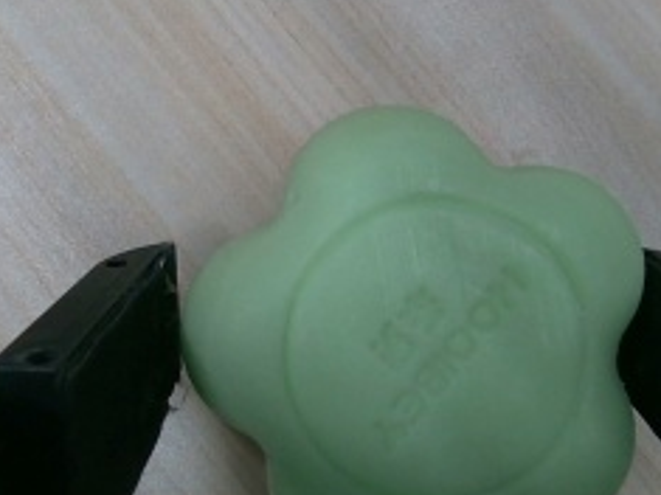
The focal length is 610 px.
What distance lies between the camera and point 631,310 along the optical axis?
0.07 meters

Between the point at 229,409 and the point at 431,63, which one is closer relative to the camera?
the point at 229,409

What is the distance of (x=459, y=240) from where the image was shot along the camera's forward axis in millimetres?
77

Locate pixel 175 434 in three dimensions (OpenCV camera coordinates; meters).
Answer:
(-0.028, 0.034, 0.113)

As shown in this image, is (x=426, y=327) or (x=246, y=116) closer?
(x=426, y=327)

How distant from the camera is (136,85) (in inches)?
4.40

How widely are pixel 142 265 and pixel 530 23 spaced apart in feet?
0.27

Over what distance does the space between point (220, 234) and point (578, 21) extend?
0.257 feet

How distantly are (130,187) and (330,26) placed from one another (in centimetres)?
4.7

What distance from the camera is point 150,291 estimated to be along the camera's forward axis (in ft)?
0.26

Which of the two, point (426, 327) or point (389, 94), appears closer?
point (426, 327)

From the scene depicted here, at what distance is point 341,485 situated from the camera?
0.08 m

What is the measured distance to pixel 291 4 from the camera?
112 mm

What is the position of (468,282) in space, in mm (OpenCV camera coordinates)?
(17, 4, 77)

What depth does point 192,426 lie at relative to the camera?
11.3 centimetres

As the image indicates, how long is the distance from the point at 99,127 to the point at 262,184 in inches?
1.24

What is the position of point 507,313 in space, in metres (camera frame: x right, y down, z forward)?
(0.022, 0.008, 0.077)

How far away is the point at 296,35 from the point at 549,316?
0.07m

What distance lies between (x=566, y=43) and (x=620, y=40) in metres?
0.01

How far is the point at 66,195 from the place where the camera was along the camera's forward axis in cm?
11.2

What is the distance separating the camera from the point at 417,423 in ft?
0.25
